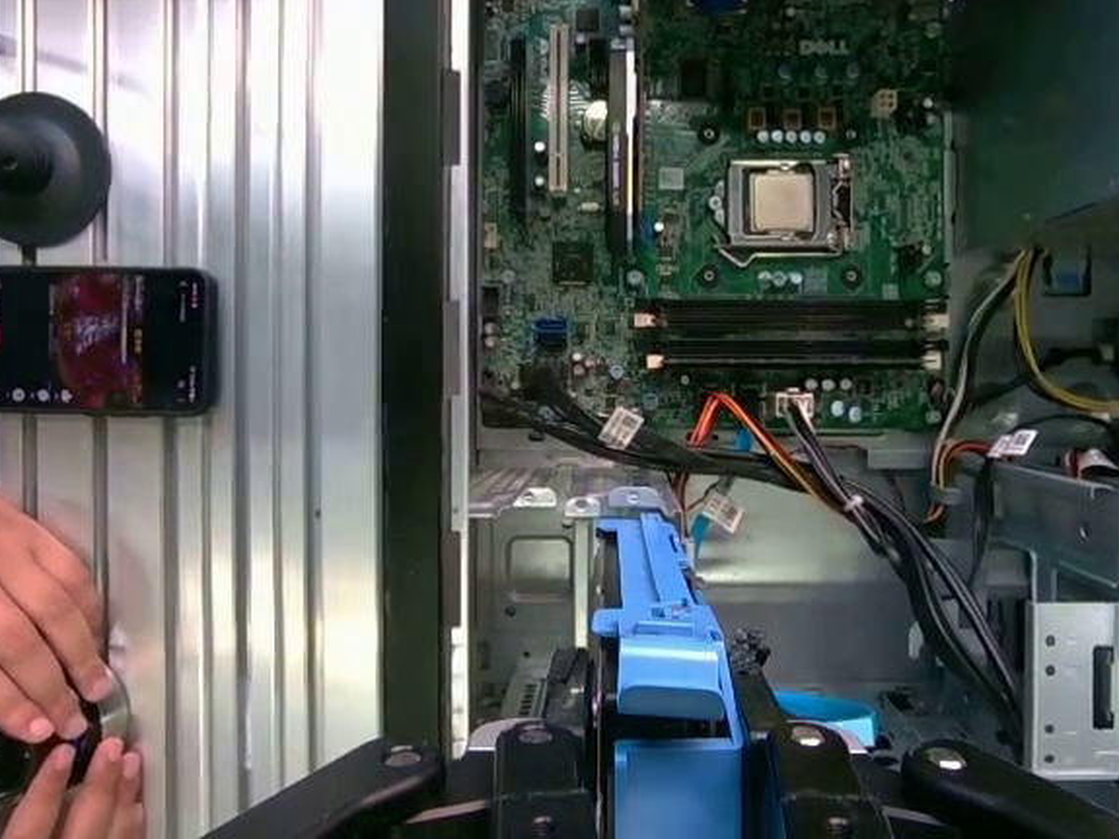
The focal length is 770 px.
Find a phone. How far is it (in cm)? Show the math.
Pixel: (84, 341)
Edges: (102, 269), (102, 413)
Size in the image = 413 - 269 = 144 px
Real size ≈ 7.7 cm
Distance = focal length × real size / size in the image = 770 × 7.7 / 144 = 41.2 cm
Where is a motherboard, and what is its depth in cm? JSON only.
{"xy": [715, 162], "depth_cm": 40.3}
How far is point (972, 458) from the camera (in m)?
0.369
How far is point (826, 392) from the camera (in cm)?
40.1
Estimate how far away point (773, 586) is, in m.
0.421
